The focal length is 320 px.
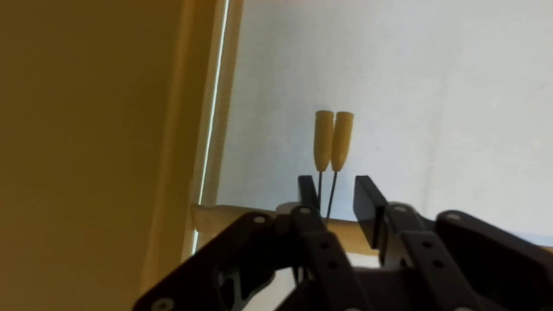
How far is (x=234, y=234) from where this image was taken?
0.359 feet

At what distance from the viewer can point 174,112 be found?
16.9cm

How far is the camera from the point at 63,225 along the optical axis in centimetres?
16.6

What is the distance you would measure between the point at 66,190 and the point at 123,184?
30 millimetres

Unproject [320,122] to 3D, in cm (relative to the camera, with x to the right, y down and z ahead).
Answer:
(2.4, -2.0, 18.0)

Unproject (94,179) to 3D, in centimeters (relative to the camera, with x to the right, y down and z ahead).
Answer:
(-9.6, 1.1, 16.7)

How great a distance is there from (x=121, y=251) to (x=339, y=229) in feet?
0.381

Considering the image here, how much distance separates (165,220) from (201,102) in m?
0.066

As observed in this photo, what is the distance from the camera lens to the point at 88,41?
0.168 meters

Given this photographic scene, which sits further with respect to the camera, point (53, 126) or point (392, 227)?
point (53, 126)

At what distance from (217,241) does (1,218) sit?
13.7cm

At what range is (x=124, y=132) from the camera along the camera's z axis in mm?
167

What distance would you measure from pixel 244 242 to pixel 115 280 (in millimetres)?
102

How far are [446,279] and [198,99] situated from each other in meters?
0.139

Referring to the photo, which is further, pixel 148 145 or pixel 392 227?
pixel 148 145

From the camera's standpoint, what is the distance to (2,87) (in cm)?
16.6

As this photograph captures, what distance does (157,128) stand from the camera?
6.60 inches

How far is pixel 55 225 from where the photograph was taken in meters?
0.166

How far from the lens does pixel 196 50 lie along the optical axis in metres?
0.172

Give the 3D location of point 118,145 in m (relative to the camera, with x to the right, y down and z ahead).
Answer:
(-0.084, -0.006, 0.167)
